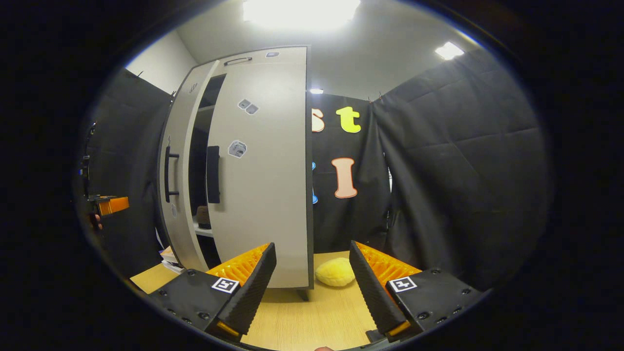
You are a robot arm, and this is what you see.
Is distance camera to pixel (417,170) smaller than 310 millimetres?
no
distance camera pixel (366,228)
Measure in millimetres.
1013 millimetres
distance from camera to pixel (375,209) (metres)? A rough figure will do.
1.02 metres
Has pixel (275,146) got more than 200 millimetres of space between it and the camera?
yes
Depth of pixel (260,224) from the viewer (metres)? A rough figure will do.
0.33 metres
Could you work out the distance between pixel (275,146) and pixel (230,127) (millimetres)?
129 millimetres
